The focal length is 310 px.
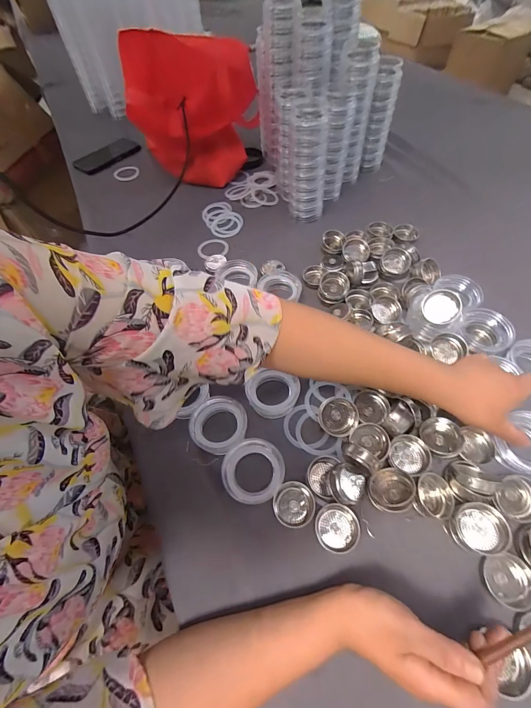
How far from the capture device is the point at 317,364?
28.5 centimetres

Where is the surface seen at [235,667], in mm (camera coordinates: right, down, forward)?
(-24, 246, 243)

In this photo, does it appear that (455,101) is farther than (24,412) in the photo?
Yes

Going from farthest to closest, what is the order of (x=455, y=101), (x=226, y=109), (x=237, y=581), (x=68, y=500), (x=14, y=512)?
(x=455, y=101) > (x=226, y=109) > (x=237, y=581) > (x=68, y=500) > (x=14, y=512)

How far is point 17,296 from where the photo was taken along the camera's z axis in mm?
175

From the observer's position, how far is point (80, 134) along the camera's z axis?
1083 mm

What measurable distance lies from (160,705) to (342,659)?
0.164 m

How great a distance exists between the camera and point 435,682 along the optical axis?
22.0cm

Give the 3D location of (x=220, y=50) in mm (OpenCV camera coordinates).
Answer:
(-84, -571, 585)

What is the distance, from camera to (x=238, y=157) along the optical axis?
28.16 inches

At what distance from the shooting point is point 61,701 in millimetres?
218

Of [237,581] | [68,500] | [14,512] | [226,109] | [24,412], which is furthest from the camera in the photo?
[226,109]

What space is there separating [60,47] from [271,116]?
153.4 centimetres

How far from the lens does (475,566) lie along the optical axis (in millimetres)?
313

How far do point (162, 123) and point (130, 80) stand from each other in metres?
0.167

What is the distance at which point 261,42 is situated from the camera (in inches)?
25.04

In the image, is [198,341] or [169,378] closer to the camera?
[198,341]

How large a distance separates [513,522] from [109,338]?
1.420ft

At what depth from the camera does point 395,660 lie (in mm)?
227

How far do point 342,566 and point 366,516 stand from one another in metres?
0.057

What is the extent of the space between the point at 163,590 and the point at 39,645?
18.4cm

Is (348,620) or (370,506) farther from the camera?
(370,506)

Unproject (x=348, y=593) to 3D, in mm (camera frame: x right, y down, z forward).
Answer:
(72, 206, 266)
